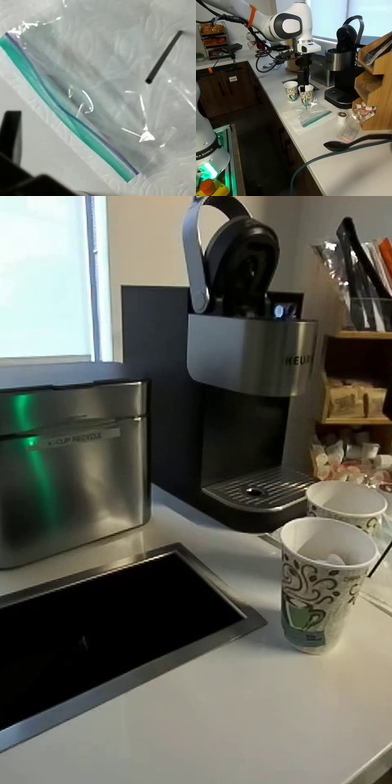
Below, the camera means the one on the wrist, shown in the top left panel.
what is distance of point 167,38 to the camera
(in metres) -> Approximately 0.315 metres.
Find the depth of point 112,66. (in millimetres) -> Roughly 322 millimetres from the viewpoint.
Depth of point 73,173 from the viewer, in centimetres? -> The camera is 36.8 centimetres from point 73,173.
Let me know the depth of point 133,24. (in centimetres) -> About 30.8 centimetres.
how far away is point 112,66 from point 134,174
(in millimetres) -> It comes to 103 millimetres.
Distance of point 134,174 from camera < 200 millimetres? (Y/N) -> N.
